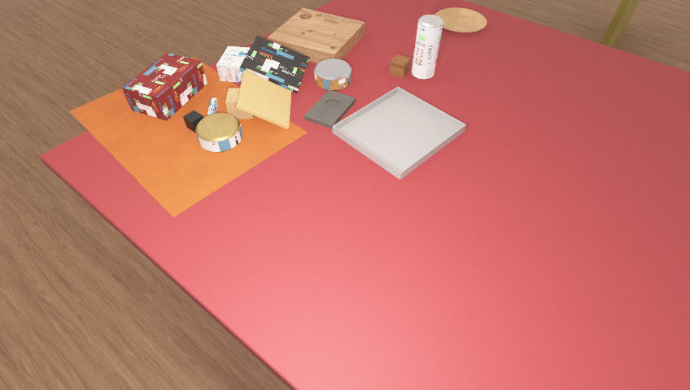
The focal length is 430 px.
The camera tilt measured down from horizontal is 48 deg.
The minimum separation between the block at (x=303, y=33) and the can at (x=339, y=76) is 1.3 cm.
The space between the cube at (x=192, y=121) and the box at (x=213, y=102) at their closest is 1.3 cm.
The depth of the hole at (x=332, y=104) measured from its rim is 0.4 cm.
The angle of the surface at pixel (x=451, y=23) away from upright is 89 deg.
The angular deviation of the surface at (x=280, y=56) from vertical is 70 deg.
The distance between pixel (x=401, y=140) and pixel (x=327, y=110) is 17.2 cm.
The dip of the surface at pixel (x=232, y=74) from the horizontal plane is 90 deg.
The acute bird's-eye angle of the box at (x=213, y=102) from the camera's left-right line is 86 deg.
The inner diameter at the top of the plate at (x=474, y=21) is 13.9 cm.
